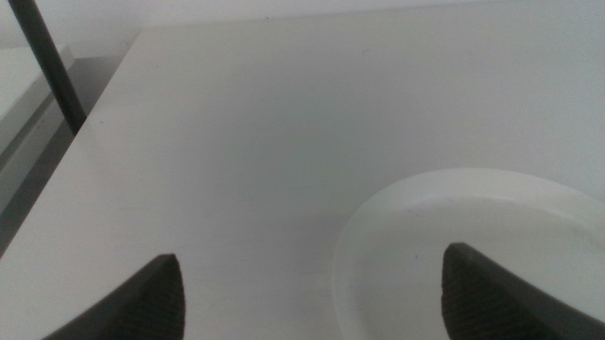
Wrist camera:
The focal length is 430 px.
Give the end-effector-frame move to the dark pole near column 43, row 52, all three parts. 224mm to the left, 35mm up and 278mm forward
